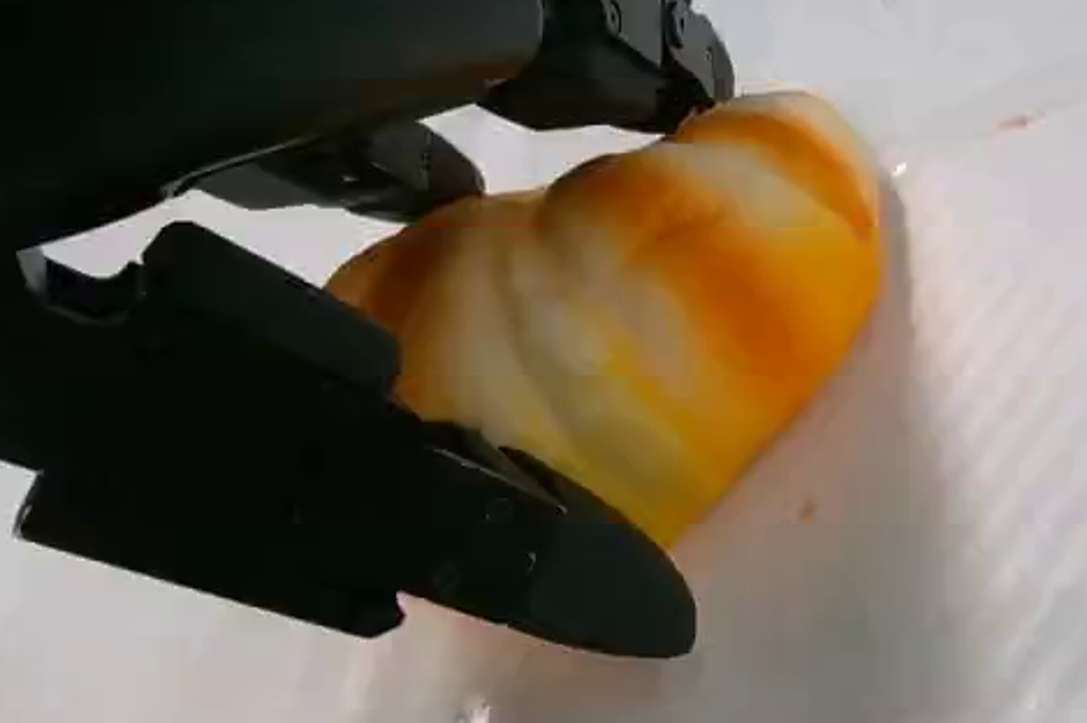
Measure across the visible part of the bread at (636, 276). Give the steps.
Actual size ~ 4.9 cm
Opposite edges: (568, 171), (755, 459)
Apparent size = sqrt((755 - 568)**2 + (459 - 171)**2) = 343 px
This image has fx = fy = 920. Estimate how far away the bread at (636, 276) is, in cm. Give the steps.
Depth = focal length * actual size / apparent size = 920 * 4.9 / 343 = 13.1 cm
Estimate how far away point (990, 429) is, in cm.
12.0
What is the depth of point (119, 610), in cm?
22.1
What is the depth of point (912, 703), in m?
0.105
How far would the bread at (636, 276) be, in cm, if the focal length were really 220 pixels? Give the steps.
Depth = focal length * actual size / apparent size = 220 * 4.9 / 343 = 3.1 cm
